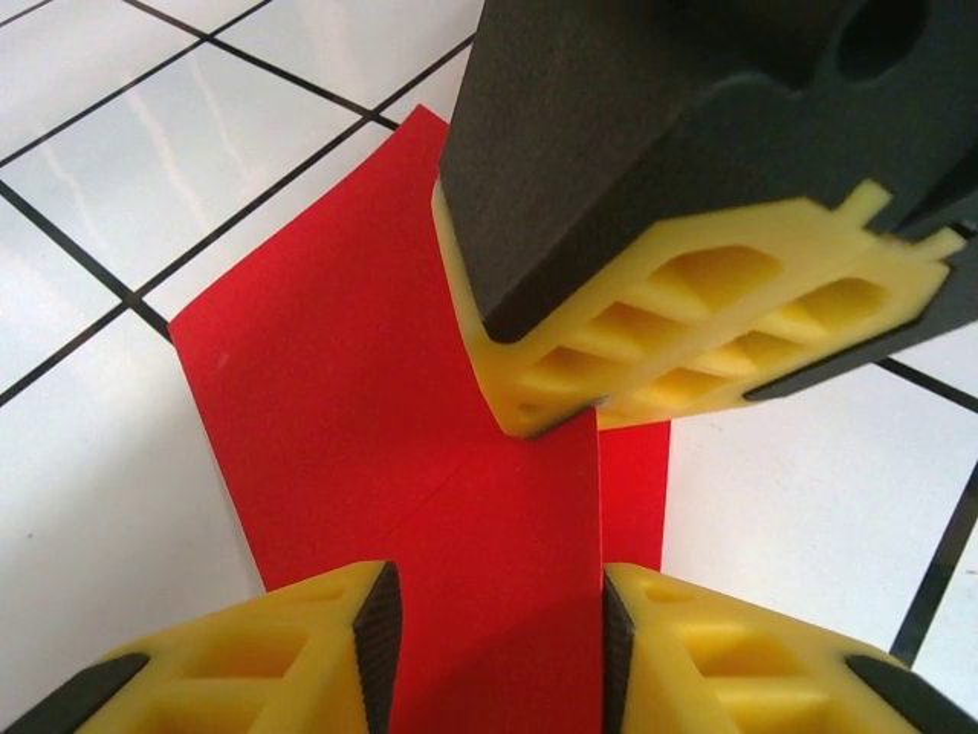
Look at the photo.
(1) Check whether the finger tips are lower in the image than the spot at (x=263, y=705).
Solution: No.
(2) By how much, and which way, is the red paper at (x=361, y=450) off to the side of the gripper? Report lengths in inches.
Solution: Left: 1.2 inches.
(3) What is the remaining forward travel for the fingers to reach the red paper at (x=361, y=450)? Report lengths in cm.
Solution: About 4.6 centimeters.
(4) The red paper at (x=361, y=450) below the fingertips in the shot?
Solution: No.
